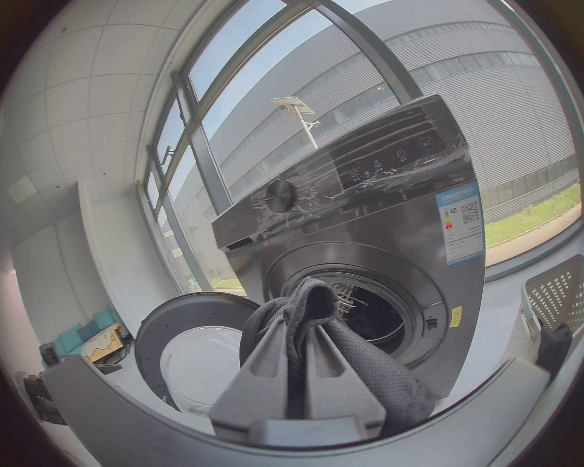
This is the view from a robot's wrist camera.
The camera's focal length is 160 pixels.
How far apart, point to point, are point column 280, row 88 and point column 301, row 261? Report lengths in inches. Answer in JSON.

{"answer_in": 43.7}

Point column 280, row 88 is less than 50 in from camera, true? Answer in JSON.

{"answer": true}

What's the depth of point column 264, row 140 in this frame? Report lengths in inches. Answer in JSON.

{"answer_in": 39.0}

What depth would a depth sensor at the camera report for point column 271, row 280? Report lengths in inches. Answer in JSON.

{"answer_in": 15.4}

How far off is point column 318, row 250 from point column 264, row 140? Report lengths in inches. Answer in JSON.

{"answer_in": 39.6}

